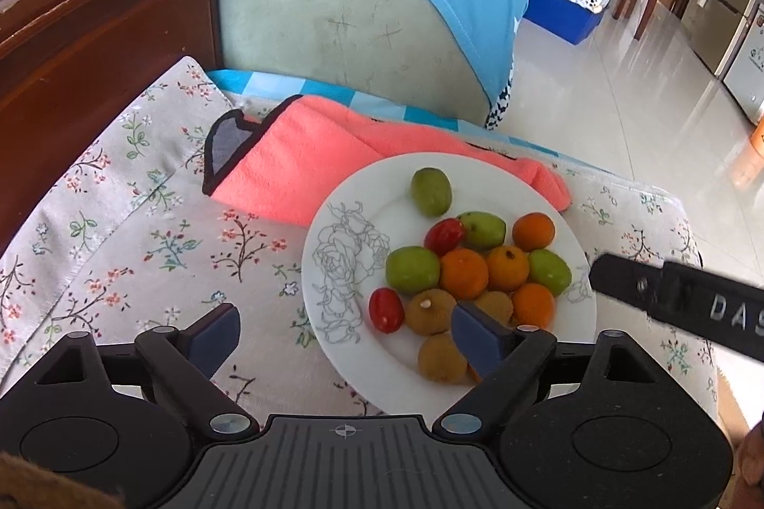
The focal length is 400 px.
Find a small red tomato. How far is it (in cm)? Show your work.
Pixel: (386, 305)
Opposite edges: (386, 287), (386, 333)
Size in the image = 333 - 287 = 46 px
Actual size ≈ 2.6 cm
Depth = focal length * actual size / size in the image = 400 * 2.6 / 46 = 22.6 cm
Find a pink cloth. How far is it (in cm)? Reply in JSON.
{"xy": [318, 142], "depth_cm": 29.4}
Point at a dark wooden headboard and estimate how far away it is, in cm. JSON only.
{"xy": [24, 81], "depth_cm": 18.8}
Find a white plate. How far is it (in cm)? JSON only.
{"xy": [371, 216], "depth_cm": 26.8}
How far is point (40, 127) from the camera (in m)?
0.217
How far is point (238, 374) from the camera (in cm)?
20.6
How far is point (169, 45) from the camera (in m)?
0.330
